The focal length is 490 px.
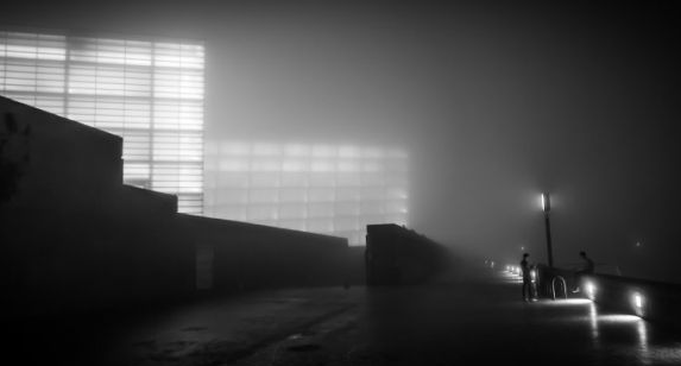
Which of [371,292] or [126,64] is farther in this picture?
[126,64]

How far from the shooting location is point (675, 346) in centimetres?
780

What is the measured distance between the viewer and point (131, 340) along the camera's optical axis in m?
10.0

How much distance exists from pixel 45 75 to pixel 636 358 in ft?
150

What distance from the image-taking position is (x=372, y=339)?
9.29 m

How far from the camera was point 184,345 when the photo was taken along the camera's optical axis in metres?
9.18

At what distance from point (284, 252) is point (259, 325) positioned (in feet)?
60.6

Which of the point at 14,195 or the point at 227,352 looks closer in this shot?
the point at 227,352

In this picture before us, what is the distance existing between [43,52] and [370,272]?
114 feet

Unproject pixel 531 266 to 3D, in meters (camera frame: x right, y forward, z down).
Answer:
(7.37, 18.74, 3.22)

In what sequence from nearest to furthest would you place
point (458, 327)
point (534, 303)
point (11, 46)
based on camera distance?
point (458, 327) < point (534, 303) < point (11, 46)

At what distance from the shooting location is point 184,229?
22851 mm

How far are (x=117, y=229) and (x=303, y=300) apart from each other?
694 centimetres

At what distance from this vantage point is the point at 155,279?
775 inches

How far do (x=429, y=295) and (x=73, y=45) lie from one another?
3904 cm

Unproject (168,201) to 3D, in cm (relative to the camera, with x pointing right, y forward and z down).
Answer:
(-716, 2083, 76)

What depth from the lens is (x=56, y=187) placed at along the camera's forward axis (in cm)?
1472

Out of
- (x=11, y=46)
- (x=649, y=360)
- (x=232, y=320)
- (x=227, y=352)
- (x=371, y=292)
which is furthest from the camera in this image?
(x=11, y=46)

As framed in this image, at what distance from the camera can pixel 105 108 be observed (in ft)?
138

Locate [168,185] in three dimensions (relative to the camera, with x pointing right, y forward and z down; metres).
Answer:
(-14.83, 43.10, 0.25)

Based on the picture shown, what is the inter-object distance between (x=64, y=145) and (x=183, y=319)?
646 cm

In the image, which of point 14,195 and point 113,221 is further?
point 113,221

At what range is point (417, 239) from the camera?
30098 mm
